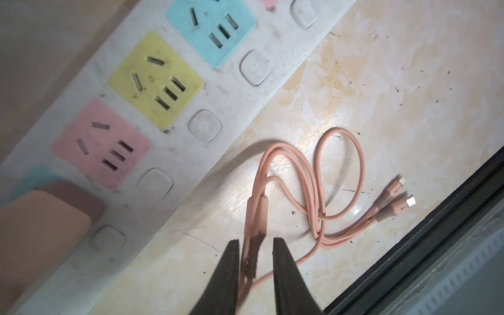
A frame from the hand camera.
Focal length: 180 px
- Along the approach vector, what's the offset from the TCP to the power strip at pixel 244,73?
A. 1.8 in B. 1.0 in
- A. 1.8 in
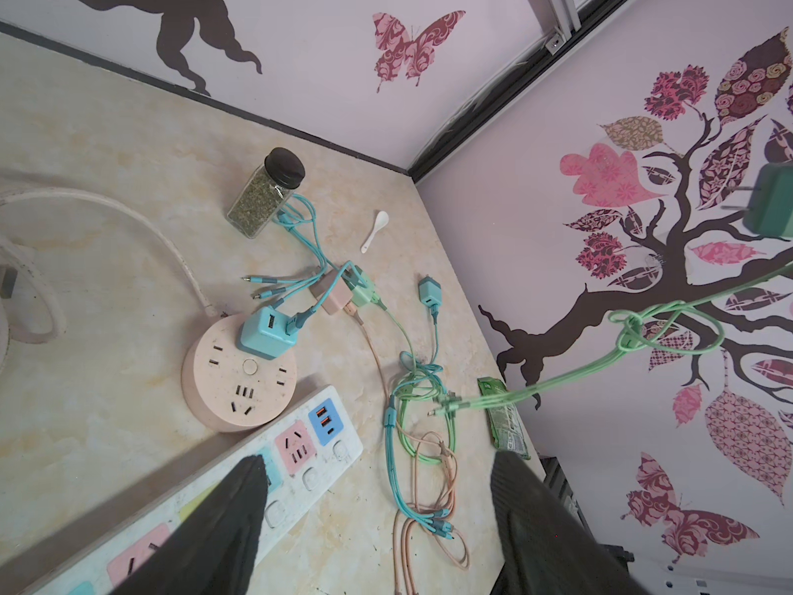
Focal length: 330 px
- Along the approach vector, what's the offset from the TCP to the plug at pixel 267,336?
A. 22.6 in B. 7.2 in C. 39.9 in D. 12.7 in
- B. 7.2 in
